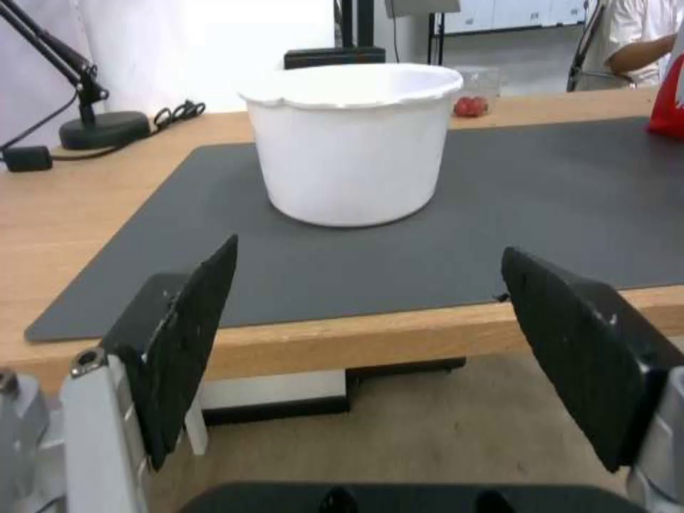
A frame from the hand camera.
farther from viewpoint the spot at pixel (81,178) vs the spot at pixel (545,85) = spot at pixel (545,85)
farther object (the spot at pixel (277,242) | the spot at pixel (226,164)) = spot at pixel (226,164)
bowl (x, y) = (353,143)
